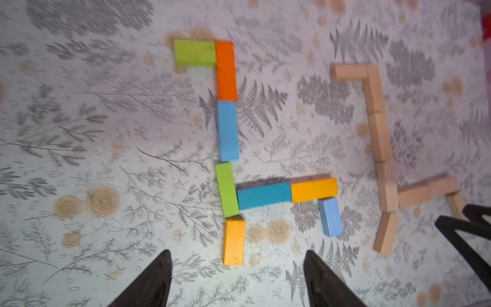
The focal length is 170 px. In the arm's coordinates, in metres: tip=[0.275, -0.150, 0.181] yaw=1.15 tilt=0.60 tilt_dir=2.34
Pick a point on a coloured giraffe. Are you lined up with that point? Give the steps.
Coloured giraffe: at (264, 195)
Going straight down, the gripper lands at: (211, 205)
Offset right in the image ≈ 0.079 m
Offset up in the image ≈ 0.012 m
Image right, in the arm's axes = (cos(yaw), sin(yaw)) = (cos(1.15), sin(1.15)) = (0.408, 0.913)
Image up, in the arm's axes = (-sin(yaw), cos(yaw)) = (-0.913, 0.408)
Move = offset right × image right + offset up × image up = 0.079 × (0.408, 0.913) + 0.012 × (-0.913, 0.408) = (0.021, 0.077) m
New position = tip + move = (0.275, -0.150) + (0.021, 0.077) = (0.296, -0.073) m
Distance to move = √(0.021² + 0.077²) = 0.080 m
Lined up (within 0.02 m)? 0.080 ≥ 0.02, so no
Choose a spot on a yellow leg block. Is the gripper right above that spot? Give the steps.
Yellow leg block: at (233, 243)
Going straight down, the gripper lands at: (211, 205)
Offset right in the image ≈ 0.031 m
Offset up in the image ≈ -0.050 m
Image right, in the arm's axes = (cos(yaw), sin(yaw)) = (cos(1.15), sin(1.15)) = (0.408, 0.913)
Image up, in the arm's axes = (-sin(yaw), cos(yaw)) = (-0.913, 0.408)
Move = offset right × image right + offset up × image up = 0.031 × (0.408, 0.913) + (-0.050) × (-0.913, 0.408) = (0.058, 0.008) m
New position = tip + move = (0.275, -0.150) + (0.058, 0.008) = (0.333, -0.142) m
Distance to move = √(0.058² + 0.008²) = 0.059 m
Lined up (within 0.02 m)? 0.059 ≥ 0.02, so no
